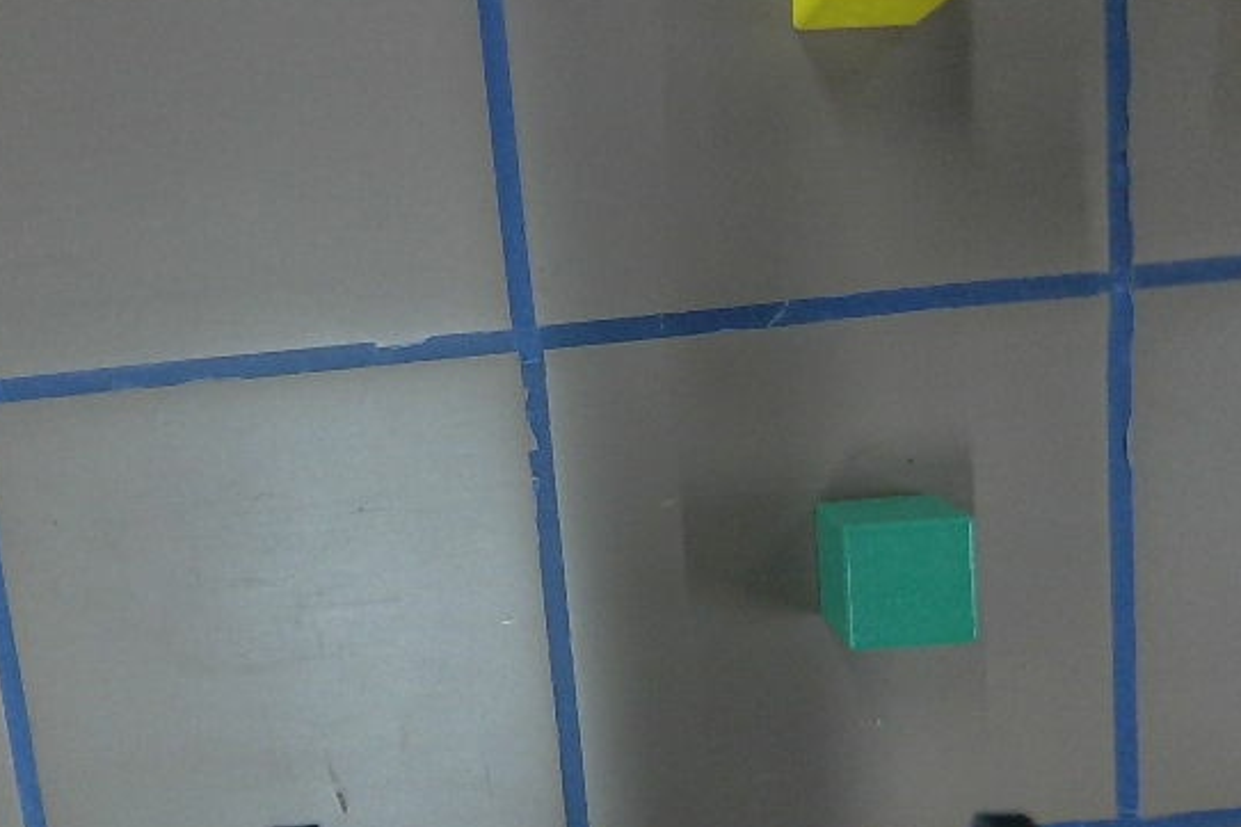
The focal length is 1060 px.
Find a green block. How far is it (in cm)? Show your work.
Location: (899, 556)
Opposite edges: (893, 496), (902, 645)
Size in the image = √((902 − 893)² + (645 − 496)²) = 149 px
Real size ≈ 6.0 cm
Distance = focal length × real size / size in the image = 1060 × 6.0 / 149 = 42.7 cm
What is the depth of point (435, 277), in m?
0.433
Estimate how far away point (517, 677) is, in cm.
45.8
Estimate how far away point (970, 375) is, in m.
0.435
